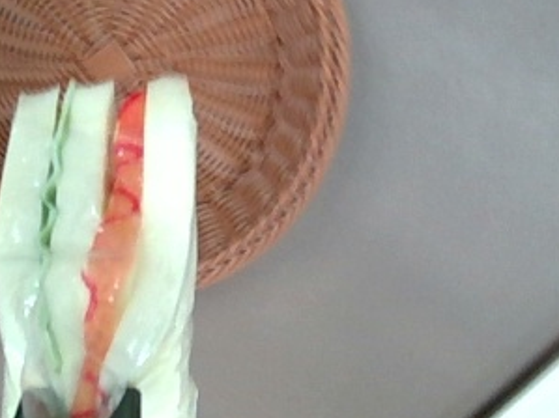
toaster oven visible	no
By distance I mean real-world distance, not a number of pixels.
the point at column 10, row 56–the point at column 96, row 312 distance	357 millimetres
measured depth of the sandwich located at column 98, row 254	151 millimetres
